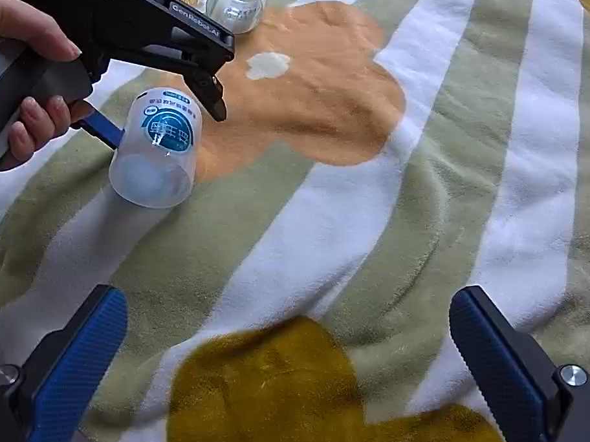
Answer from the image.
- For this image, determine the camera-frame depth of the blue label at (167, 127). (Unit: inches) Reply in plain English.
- Approximately 10.5 in.
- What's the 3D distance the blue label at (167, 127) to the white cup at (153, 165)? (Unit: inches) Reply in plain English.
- ~1.1 in
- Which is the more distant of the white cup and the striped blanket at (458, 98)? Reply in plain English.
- The more distant is the striped blanket.
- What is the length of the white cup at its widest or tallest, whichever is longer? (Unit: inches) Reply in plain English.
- 3.6 in.
